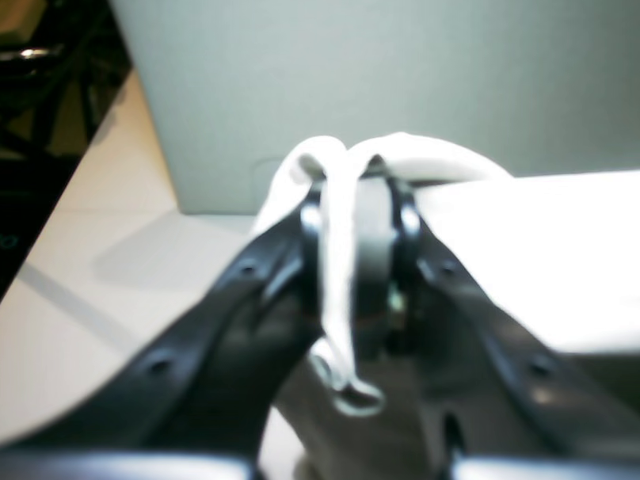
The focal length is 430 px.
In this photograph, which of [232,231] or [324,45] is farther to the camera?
[232,231]

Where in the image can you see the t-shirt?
[625,258]

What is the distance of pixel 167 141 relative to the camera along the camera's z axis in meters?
0.48

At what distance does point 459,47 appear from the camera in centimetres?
39.2

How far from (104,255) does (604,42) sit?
23.12 inches

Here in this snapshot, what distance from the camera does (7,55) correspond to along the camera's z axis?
1.979ft

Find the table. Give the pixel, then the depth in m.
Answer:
(140, 258), 0.534 m

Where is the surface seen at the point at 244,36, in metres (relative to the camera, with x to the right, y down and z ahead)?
(-0.068, -0.186, 0.394)

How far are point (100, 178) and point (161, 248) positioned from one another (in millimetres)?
173

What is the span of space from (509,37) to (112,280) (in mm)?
493

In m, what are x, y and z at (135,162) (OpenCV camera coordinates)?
(-0.270, -0.114, 0.650)

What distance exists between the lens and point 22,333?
472 millimetres

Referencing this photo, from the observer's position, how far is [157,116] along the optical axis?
0.46 meters

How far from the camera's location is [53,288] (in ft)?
1.67

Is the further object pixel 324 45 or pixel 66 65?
pixel 66 65

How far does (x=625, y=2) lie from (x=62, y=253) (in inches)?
25.61

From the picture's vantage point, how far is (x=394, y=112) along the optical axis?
0.44 meters

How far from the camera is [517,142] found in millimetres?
464

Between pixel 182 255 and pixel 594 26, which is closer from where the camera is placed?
pixel 594 26
